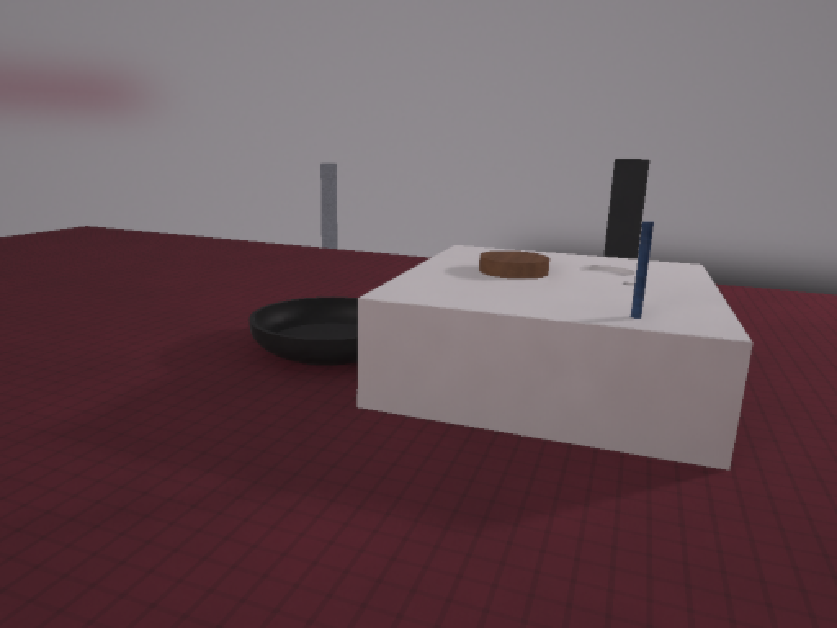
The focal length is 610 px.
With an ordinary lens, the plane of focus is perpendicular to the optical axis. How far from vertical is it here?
16°
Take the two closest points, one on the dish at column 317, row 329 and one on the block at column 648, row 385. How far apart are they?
0.4cm
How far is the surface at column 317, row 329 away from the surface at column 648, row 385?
23.8cm
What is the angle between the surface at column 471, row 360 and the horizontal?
90°
